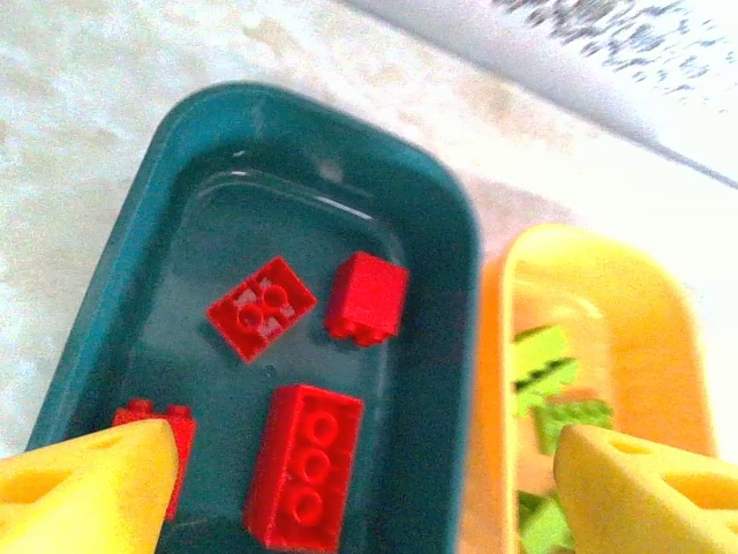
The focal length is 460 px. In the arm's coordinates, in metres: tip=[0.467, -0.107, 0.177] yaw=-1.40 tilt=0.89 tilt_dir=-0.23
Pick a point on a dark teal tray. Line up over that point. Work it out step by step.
Dark teal tray: pixel (450, 347)
Where the gripper would land: (227, 442)
Gap right in the image ~ 0.094 m
Gap up in the image ~ 0.046 m
Image right, in the arm's axes = (cos(yaw), sin(yaw)) = (cos(-1.40), sin(-1.40)) = (0.170, -0.985)
Image up, in the arm's axes = (-sin(yaw), cos(yaw)) = (0.985, 0.170)
Move = gap right * image right + gap up * image up = 0.094 * (0.170, -0.985) + 0.046 * (0.985, 0.170) = (0.061, -0.085) m
Goal = tip + move = (0.467, -0.107) + (0.061, -0.085) = (0.528, -0.192) m
Length of the move = sqrt(0.061**2 + (-0.085)**2) = 0.105 m
Lined up before the move (within 0.02 m)? 0.105 >= 0.02, so no
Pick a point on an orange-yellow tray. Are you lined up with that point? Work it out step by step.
Orange-yellow tray: pixel (623, 313)
Where the gripper would land: (227, 442)
Gap right in the image ~ 0.267 m
Gap up in the image ~ 0.091 m
Image right, in the arm's axes = (cos(yaw), sin(yaw)) = (cos(-1.40), sin(-1.40)) = (0.170, -0.985)
Image up, in the arm's axes = (-sin(yaw), cos(yaw)) = (0.985, 0.170)
Move = gap right * image right + gap up * image up = 0.267 * (0.170, -0.985) + 0.091 * (0.985, 0.170) = (0.135, -0.248) m
Goal = tip + move = (0.467, -0.107) + (0.135, -0.248) = (0.602, -0.355) m
Length of the move = sqrt(0.135**2 + (-0.248)**2) = 0.282 m
Lined up (within 0.02 m)? 0.282 >= 0.02, so no
